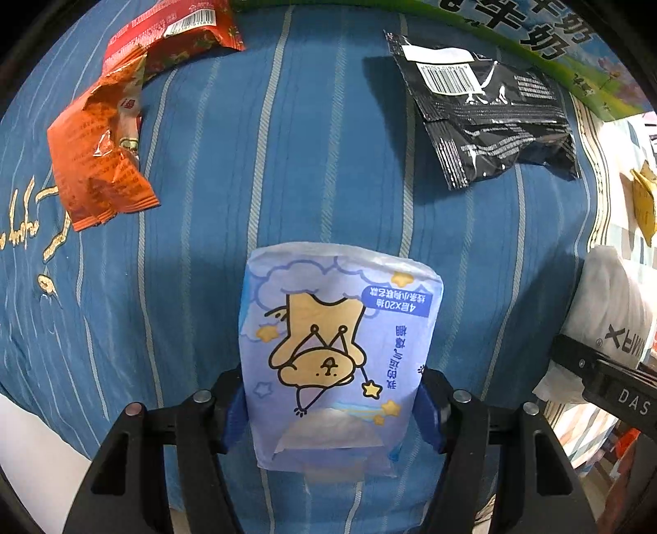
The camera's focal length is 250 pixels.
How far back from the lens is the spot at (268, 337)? 3.2 inches
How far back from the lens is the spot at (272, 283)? 3.2 inches
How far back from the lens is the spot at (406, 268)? 3.2 inches
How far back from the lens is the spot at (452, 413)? 2.7 inches
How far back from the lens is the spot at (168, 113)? 4.9 inches
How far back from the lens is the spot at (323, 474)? 3.3 inches
